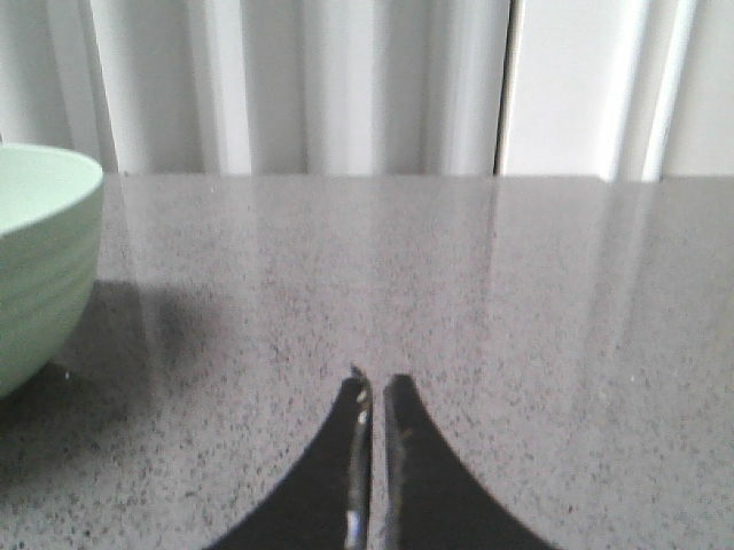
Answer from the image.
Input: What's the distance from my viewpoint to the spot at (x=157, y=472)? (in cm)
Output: around 22.3cm
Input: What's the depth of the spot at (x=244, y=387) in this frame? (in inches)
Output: around 10.8in
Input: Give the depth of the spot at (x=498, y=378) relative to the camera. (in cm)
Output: around 28.3cm
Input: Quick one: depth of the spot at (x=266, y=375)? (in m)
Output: around 0.284m
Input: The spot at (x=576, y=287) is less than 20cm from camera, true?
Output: no
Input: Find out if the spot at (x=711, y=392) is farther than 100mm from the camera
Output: yes
